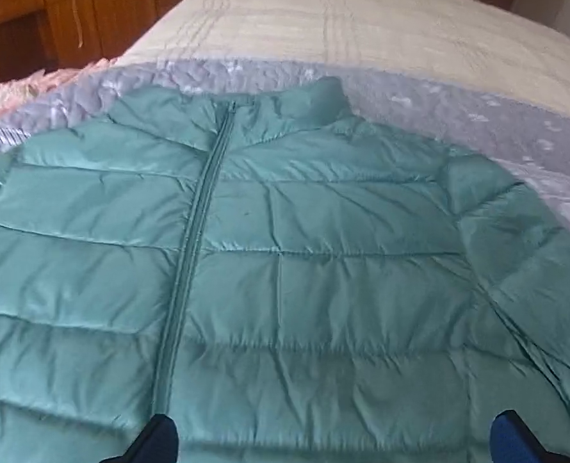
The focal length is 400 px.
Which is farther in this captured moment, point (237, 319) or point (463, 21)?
point (463, 21)

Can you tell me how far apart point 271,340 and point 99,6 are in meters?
2.36

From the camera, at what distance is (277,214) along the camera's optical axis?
24.6 centimetres

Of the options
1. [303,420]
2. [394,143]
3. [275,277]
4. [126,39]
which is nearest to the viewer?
[303,420]

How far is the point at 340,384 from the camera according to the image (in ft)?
0.57

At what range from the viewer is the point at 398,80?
16.42 inches

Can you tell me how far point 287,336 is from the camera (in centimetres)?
19.2

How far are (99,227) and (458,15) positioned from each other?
839mm

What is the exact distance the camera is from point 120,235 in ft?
0.76

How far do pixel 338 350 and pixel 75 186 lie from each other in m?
0.21

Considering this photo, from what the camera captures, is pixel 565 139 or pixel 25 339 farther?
pixel 565 139

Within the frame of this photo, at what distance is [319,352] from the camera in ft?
0.61

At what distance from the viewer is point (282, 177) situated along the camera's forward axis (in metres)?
0.27

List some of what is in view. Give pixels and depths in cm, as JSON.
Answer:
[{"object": "teal quilted puffer jacket", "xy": [309, 316], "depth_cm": 20.0}]

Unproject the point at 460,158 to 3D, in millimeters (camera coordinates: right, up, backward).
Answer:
(130, 59, -273)

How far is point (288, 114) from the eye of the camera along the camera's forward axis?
11.80 inches

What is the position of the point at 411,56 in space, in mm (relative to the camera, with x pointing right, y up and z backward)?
(164, 250, -487)

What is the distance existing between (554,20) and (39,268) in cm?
257.0
